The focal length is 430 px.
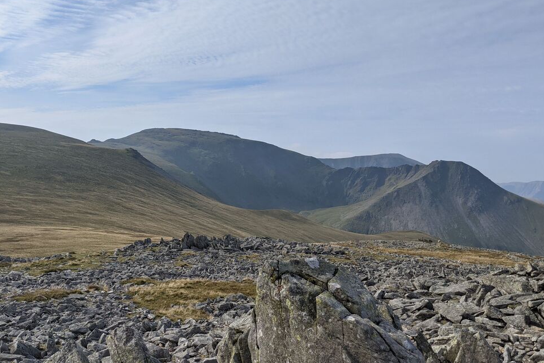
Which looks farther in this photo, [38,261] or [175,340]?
[38,261]

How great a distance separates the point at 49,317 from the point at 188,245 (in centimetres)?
4012

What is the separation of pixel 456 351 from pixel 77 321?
2141 centimetres

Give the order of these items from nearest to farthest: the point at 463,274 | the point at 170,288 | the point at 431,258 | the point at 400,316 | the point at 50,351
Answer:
the point at 50,351
the point at 400,316
the point at 170,288
the point at 463,274
the point at 431,258

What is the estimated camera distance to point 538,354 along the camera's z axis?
18463 millimetres

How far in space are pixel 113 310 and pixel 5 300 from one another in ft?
28.5

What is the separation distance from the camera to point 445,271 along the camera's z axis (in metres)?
51.3

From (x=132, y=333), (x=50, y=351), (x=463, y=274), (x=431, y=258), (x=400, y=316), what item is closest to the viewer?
(x=132, y=333)

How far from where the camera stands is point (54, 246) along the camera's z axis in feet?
225

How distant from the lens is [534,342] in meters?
20.1

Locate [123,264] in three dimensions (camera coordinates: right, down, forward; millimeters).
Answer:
(-17567, 9856, 50856)

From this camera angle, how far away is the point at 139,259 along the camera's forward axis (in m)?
54.6

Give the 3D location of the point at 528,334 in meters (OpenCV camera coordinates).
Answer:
(12.64, 7.56, 21.07)

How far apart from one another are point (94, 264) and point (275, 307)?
43752mm

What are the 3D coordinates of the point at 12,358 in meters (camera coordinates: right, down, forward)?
(-11.22, 7.66, 18.74)

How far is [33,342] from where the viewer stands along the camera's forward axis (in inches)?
844

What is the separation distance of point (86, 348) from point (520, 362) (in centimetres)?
1994

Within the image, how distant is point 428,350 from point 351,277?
3.51 meters

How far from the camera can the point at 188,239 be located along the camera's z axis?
6728 centimetres

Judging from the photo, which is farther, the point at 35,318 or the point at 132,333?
the point at 35,318

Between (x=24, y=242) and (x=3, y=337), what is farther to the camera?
(x=24, y=242)

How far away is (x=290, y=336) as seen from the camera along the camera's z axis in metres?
12.0

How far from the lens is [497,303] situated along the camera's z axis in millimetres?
25149
